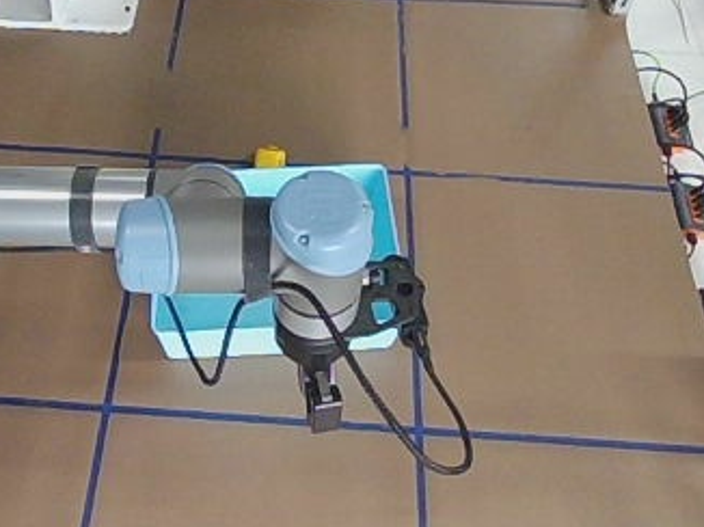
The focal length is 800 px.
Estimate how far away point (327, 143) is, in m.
1.270
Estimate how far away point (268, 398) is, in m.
1.031
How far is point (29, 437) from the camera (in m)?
1.004
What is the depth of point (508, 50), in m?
1.394
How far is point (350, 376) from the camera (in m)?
1.048
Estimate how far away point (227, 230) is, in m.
0.592
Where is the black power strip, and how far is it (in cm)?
(692, 193), 129.3 cm
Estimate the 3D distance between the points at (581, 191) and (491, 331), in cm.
29.4
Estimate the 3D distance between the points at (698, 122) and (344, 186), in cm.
111.1
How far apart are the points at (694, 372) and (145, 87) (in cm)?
91.5
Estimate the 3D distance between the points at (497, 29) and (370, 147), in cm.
36.6
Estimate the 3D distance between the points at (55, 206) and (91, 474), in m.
0.422
